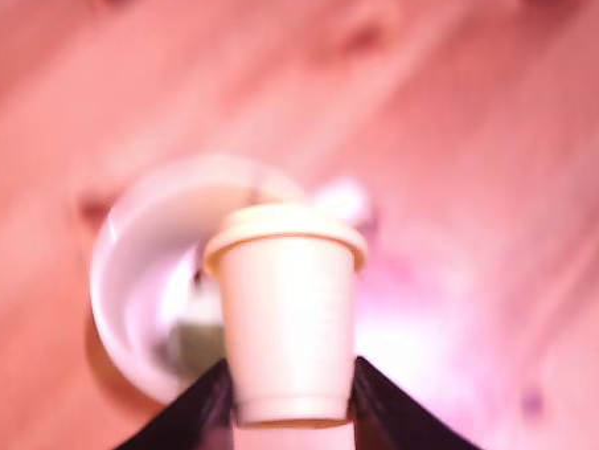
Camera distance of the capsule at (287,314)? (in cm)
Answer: The capsule at (287,314) sits 11.5 centimetres from the camera.
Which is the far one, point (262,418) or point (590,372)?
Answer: Measured from the camera, the farther of point (262,418) and point (590,372) is point (590,372).
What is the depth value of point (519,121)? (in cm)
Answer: Point (519,121) has a depth from the camera of 30.0 centimetres.
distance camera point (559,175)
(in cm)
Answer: Looking through the camera, point (559,175) is about 29.4 centimetres away.
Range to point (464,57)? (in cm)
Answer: Seen from the camera, point (464,57) lies at a depth of 30.9 centimetres.
